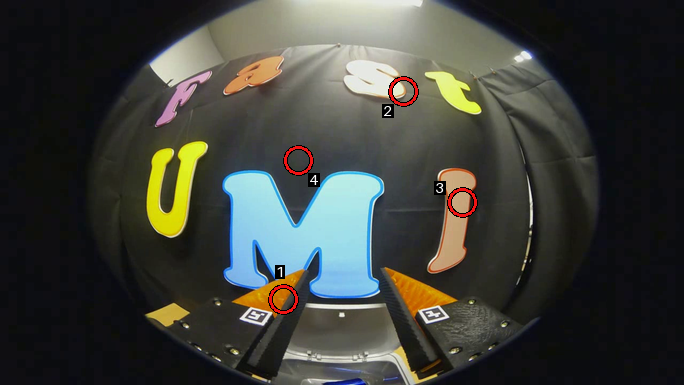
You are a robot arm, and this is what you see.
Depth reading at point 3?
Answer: About 34 centimetres
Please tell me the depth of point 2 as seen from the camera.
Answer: About 39 centimetres
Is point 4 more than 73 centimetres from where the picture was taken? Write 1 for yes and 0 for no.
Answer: 0
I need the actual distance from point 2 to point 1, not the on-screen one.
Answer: About 57 centimetres
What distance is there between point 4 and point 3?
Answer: About 39 centimetres
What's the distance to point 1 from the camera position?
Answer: About 9 centimetres
